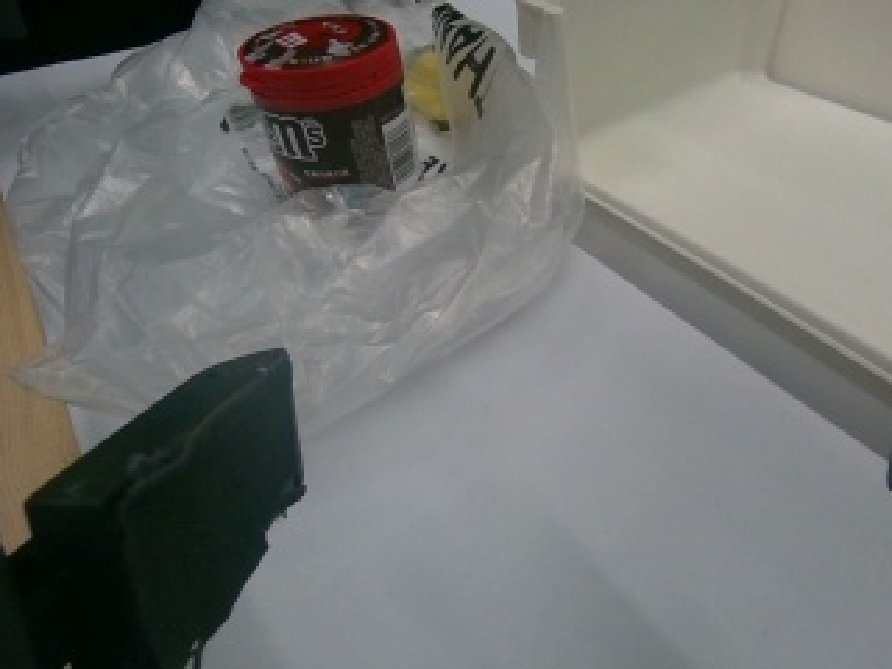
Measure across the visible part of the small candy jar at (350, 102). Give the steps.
Physical size ≈ 5.7 cm
Edges: (262, 115), (403, 95)
Size in pixels = √((403 − 262)² + (115 − 95)²) = 142 px
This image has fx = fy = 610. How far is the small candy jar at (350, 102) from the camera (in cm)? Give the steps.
Distance = focal length × physical size / size in pixels = 610 × 5.7 / 142 = 24.5 cm
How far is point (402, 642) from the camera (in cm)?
15.3
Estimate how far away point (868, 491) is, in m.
0.178
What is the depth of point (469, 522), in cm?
17.4
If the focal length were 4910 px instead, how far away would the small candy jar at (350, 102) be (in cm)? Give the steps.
Distance = focal length × physical size / size in pixels = 4910 × 5.7 / 142 = 197.1 cm
